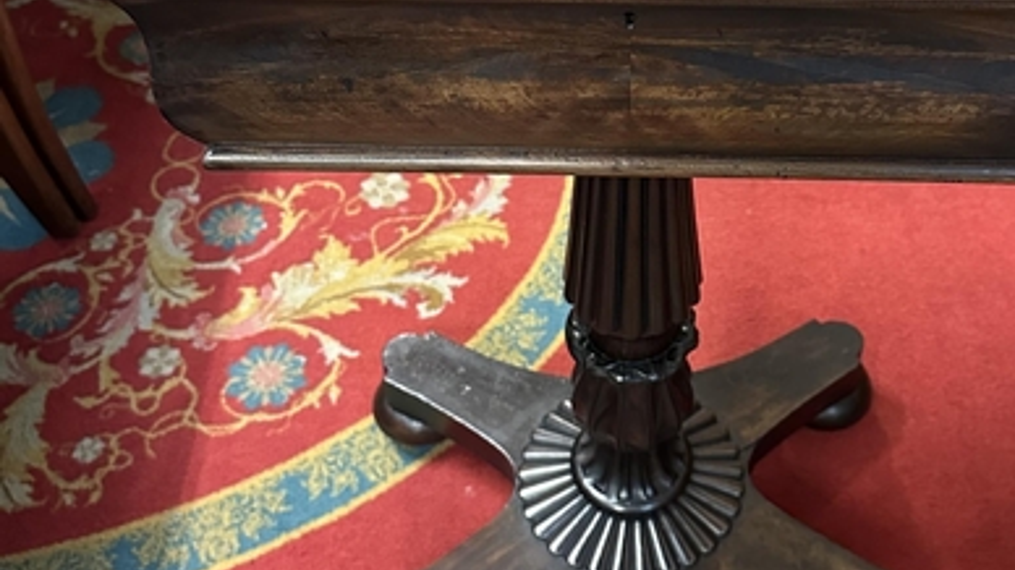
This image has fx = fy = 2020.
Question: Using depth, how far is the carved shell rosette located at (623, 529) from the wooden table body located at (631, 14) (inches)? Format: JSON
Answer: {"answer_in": 20}

